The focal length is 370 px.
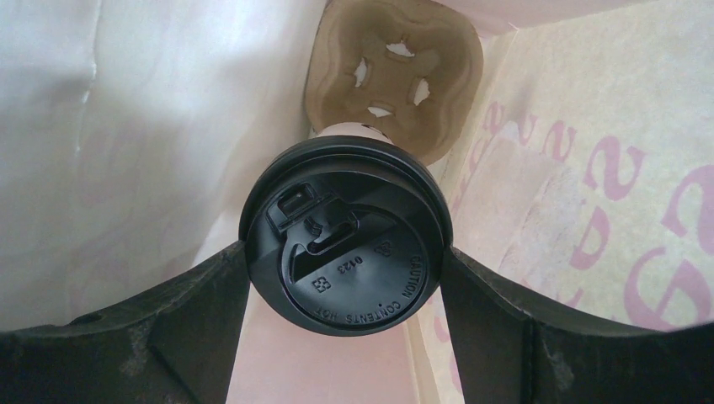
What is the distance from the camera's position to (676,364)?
0.145 ft

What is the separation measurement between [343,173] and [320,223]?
0.02 m

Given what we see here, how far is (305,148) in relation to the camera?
0.14m

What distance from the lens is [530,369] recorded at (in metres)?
0.07

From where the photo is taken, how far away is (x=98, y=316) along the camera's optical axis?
76 mm

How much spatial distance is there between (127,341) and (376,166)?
0.09 meters

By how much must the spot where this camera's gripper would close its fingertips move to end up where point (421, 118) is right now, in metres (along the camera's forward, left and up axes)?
(0.119, -0.054, 0.083)

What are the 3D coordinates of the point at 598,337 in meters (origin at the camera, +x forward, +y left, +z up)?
(0.053, -0.036, -0.019)

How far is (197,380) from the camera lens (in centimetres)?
9.4

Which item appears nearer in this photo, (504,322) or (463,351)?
(504,322)

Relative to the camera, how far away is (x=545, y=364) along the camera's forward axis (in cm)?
6.7

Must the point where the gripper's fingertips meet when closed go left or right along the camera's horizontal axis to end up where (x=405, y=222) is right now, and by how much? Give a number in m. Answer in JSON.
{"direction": "right", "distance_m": 0.022}

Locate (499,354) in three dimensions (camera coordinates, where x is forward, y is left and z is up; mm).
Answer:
(88, -36, -36)

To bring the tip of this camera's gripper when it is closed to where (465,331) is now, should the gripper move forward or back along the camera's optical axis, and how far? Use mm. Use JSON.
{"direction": "back", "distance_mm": 36}

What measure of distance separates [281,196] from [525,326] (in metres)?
0.09

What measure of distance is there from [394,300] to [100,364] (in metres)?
0.10

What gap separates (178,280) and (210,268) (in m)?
0.01

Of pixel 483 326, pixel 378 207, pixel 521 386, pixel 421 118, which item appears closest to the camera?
pixel 521 386

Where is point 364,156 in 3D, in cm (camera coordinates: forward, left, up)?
(13.6, -0.4, 1.9)

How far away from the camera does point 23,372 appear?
48 millimetres

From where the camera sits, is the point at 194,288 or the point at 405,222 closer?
the point at 194,288

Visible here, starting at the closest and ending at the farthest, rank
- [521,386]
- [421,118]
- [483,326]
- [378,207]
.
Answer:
[521,386] → [483,326] → [378,207] → [421,118]

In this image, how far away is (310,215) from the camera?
134mm

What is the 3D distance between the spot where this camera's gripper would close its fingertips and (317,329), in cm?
3.5

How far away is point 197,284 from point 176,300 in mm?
11

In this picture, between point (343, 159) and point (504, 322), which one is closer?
point (504, 322)

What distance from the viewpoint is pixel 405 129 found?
0.904 feet
